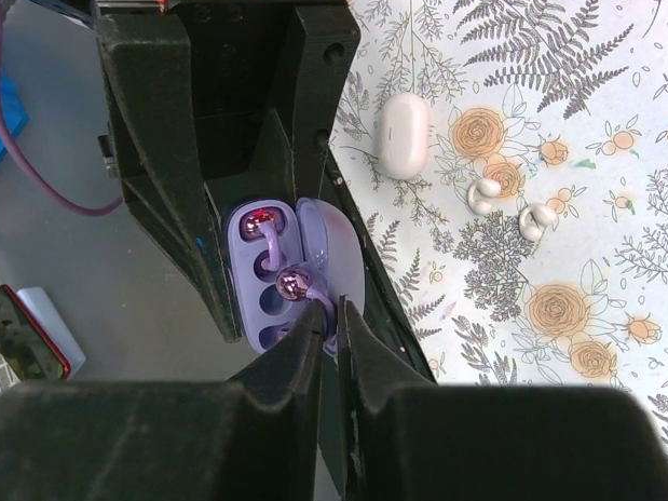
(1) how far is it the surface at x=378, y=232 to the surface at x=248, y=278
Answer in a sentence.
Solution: The actual distance between the surface at x=378, y=232 and the surface at x=248, y=278 is close to 220 mm.
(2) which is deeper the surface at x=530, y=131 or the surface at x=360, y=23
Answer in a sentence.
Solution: Of the two, the surface at x=530, y=131 and the surface at x=360, y=23, the farther is the surface at x=360, y=23.
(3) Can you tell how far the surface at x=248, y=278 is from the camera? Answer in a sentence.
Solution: The surface at x=248, y=278 lies at roughly 156 mm from the camera.
